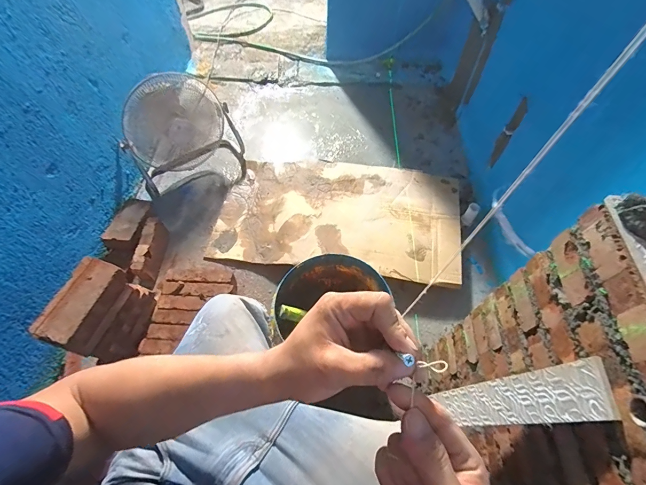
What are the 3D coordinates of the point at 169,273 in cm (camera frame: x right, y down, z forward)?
(-52.8, 10.7, 116.4)

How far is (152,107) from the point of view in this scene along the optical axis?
136.3cm

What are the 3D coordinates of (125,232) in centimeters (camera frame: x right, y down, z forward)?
(-72.9, -3.8, 124.8)

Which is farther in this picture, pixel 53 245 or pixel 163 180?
pixel 163 180

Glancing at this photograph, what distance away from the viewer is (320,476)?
52.9 centimetres

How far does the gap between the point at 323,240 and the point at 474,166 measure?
0.724 metres

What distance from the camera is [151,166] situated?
5.031 ft

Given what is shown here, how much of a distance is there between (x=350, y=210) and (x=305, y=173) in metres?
0.270

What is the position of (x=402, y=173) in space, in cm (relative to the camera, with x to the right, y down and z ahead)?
(34.6, -30.0, 147.9)

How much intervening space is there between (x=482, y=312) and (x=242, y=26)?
95.26 inches

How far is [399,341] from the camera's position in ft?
0.826

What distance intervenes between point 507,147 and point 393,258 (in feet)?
1.947

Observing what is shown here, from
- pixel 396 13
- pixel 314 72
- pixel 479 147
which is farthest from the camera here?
pixel 314 72

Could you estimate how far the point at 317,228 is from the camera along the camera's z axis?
1.319 meters

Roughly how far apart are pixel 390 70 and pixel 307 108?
21.19 inches

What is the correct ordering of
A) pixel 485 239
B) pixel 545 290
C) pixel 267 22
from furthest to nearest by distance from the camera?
pixel 267 22 → pixel 485 239 → pixel 545 290

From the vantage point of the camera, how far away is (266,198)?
1.473 metres

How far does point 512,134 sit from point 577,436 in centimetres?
107.0

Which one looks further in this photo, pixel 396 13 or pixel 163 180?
pixel 396 13

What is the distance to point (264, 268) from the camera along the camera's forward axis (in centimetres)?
129.5

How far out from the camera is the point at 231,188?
1513mm

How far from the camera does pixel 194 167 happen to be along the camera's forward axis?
61.36 inches

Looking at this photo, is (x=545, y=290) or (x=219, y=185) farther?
(x=219, y=185)
